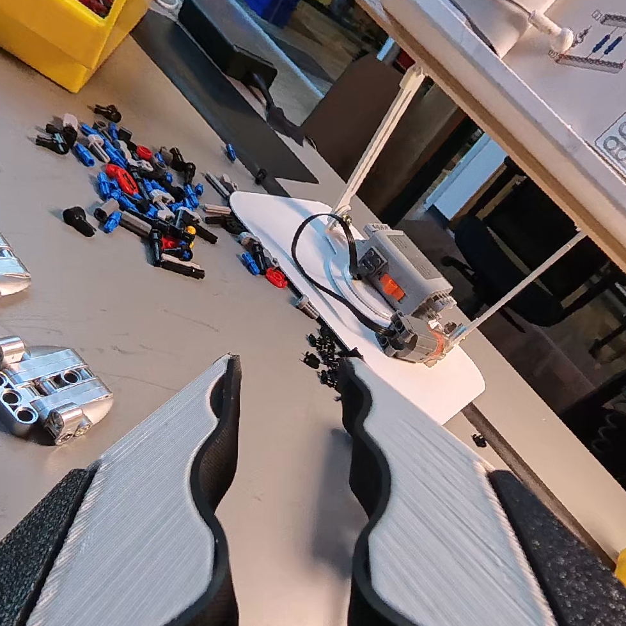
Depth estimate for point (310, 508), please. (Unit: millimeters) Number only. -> 221
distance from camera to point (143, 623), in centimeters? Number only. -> 6.0
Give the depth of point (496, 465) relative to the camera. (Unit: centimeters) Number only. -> 36.1
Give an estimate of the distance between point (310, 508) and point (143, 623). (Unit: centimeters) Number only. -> 17.0
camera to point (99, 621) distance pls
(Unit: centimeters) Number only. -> 6.0
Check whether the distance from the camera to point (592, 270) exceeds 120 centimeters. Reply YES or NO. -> YES
